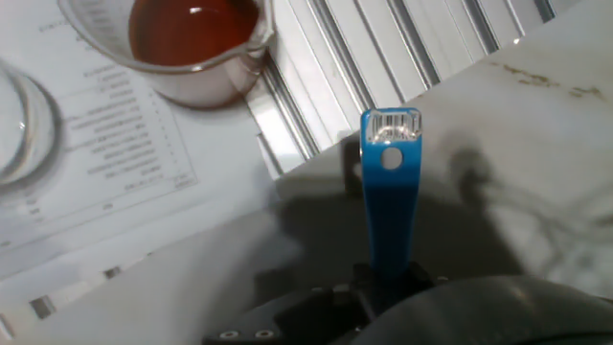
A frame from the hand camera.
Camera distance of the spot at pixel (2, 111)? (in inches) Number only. 8.5
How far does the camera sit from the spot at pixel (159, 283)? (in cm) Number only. 25.7
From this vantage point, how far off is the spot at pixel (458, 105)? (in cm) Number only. 27.7
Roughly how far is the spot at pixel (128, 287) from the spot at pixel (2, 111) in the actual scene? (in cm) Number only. 11.5
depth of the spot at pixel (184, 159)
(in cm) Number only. 25.6
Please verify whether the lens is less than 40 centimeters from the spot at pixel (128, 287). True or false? True
